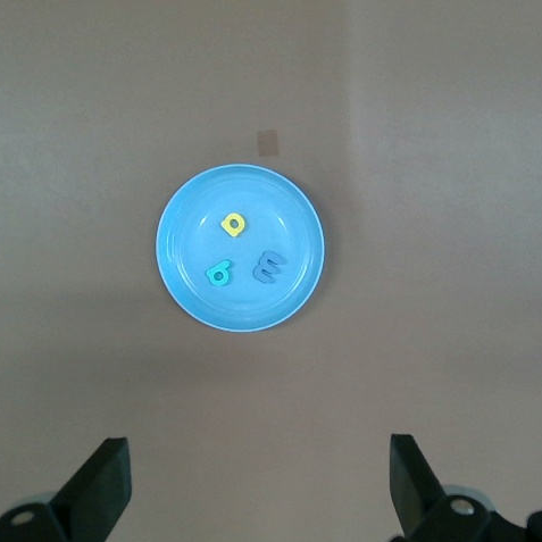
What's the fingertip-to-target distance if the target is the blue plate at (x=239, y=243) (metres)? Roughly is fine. 0.39
